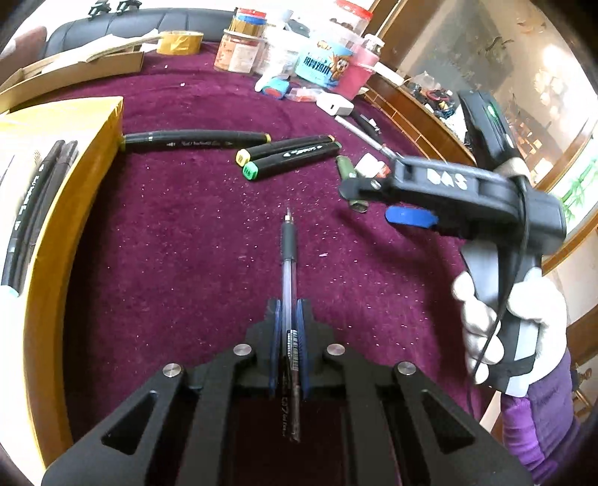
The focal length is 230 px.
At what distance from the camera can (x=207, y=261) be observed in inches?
5.21

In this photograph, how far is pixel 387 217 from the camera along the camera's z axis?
9.09 inches

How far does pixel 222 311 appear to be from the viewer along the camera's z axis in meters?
0.120

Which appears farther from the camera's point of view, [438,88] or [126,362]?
[438,88]

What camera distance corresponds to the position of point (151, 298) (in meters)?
0.107

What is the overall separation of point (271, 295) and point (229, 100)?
258mm

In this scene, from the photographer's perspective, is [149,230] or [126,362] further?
[149,230]

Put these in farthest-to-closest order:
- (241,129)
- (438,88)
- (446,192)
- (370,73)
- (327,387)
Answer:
(438,88)
(370,73)
(241,129)
(446,192)
(327,387)

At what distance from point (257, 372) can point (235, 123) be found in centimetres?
24.2

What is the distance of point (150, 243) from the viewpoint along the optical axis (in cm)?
12.2

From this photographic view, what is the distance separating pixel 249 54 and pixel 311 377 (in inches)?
17.31

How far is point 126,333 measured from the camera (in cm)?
9.1

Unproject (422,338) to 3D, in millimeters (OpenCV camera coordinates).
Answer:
(119, 81, 165)

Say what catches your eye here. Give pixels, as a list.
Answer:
- cardboard box [75,71]
- clear gel pen [288,261]
- yellow box [49,209]

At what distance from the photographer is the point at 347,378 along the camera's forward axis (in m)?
0.063

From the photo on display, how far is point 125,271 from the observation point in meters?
0.107

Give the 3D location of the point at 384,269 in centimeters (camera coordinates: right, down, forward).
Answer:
(8.5, 2.1, 19.0)

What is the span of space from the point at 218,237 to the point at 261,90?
28.9 cm
